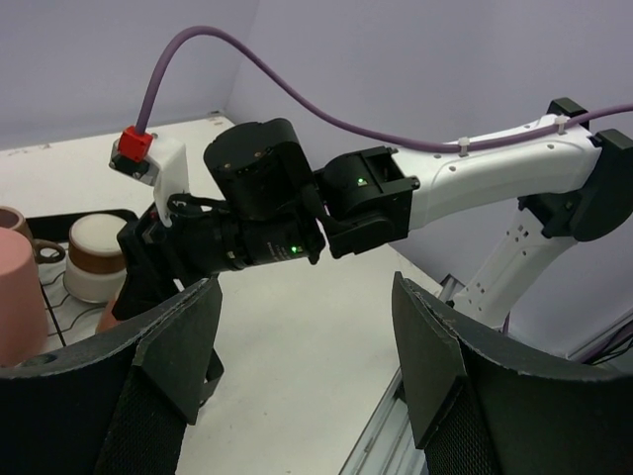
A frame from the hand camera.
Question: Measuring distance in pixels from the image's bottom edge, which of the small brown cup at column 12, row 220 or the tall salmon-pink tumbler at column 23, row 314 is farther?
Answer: The small brown cup

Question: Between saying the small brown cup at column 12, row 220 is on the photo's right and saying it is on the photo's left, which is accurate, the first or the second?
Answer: The second

